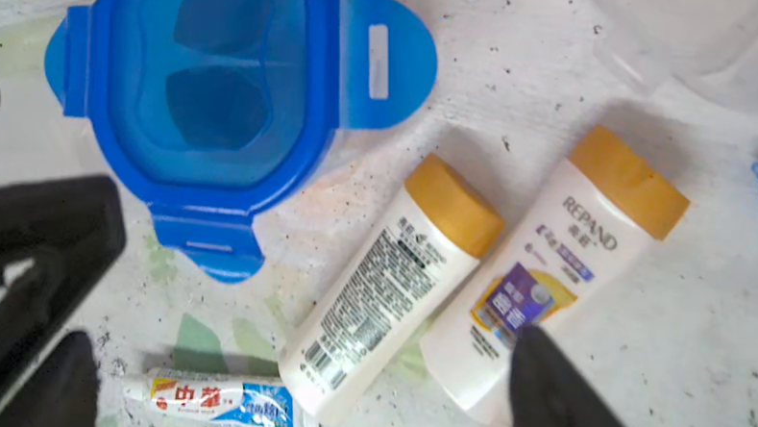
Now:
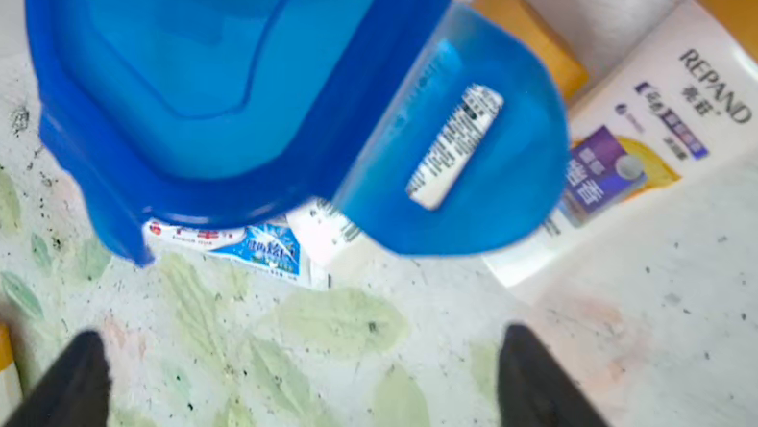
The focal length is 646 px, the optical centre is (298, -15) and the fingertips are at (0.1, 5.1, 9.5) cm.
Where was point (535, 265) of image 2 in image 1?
[485, 387]
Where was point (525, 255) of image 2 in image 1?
[476, 379]
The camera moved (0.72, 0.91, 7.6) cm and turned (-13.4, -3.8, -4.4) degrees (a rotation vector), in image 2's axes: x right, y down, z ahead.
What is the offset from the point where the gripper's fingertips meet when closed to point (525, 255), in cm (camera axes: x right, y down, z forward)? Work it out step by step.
In image 1: (476, 379)
Lens distortion: small, but non-square pixels can throw off triangulation
Depth ≈ 21.3 cm
Right of the camera ≈ 7.5 cm
Down from the camera ≈ 8.3 cm
Offset = (right, down, depth) - fingertips = (7.5, 8.3, 21.3) - (0.1, 5.1, 9.5) = (7.4, 3.2, 11.8) cm
If I closed now, would that point be between the fingertips? no
